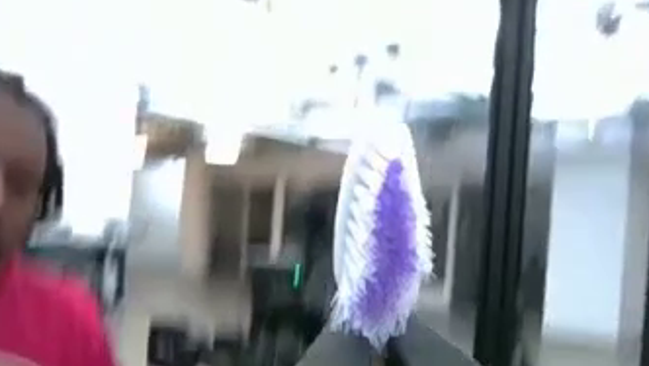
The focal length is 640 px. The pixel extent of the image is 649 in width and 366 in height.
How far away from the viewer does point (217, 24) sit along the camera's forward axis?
14.023 feet

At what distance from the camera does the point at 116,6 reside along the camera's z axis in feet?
13.740

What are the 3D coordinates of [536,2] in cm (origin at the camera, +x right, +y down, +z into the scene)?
(22.8, -19.3, 70.2)

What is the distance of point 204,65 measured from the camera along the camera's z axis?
428.7cm

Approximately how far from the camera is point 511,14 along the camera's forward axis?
27.46 inches

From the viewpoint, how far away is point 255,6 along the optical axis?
14.140ft

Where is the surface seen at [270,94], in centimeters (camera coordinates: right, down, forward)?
(-37.1, -59.4, 437.3)

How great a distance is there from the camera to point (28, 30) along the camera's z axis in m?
4.046

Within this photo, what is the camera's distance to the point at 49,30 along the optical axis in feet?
13.375

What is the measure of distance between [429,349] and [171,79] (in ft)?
14.315

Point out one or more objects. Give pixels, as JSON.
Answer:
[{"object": "purple toothbrush", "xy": [380, 245]}]

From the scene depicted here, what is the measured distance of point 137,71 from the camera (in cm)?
423.7
